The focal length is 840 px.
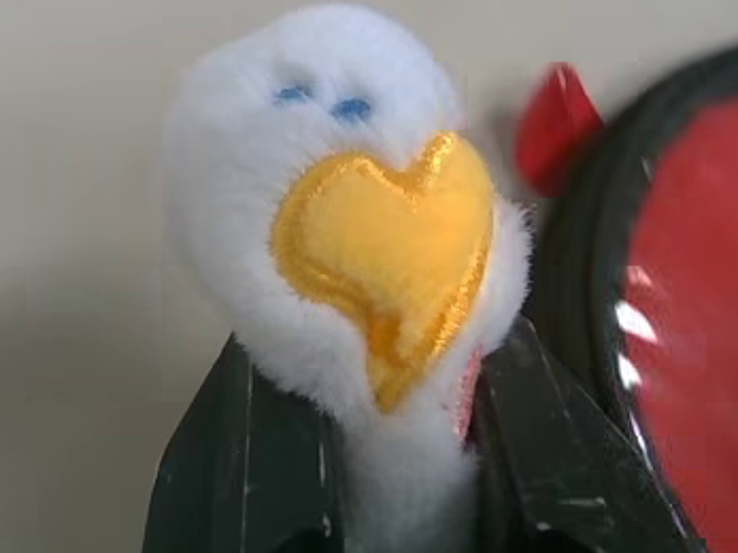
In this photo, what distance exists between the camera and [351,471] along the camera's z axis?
6.8 cm

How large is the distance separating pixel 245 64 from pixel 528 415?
0.040 metres

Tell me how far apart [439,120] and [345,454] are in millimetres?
32

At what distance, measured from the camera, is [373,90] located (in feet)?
0.248

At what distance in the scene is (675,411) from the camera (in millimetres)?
140

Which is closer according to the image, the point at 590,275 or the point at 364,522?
the point at 364,522

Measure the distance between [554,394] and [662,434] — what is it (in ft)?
0.240

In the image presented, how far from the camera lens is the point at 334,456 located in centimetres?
6.6

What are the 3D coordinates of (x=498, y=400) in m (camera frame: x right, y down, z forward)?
(0.010, 0.010, 0.069)

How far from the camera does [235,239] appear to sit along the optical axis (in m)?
0.070

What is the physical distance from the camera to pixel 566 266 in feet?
0.482

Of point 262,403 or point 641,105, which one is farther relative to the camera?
point 641,105

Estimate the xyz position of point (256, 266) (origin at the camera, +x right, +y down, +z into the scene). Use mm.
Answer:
(-9, -1, 69)

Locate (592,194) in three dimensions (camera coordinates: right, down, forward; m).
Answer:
(0.040, -0.015, 0.156)

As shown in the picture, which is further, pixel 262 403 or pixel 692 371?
pixel 692 371

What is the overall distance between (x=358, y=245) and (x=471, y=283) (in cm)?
1.0

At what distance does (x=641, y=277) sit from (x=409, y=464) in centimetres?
9.3

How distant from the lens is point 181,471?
65 mm

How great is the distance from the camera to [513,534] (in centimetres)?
6.3

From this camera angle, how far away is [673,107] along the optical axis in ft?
0.563
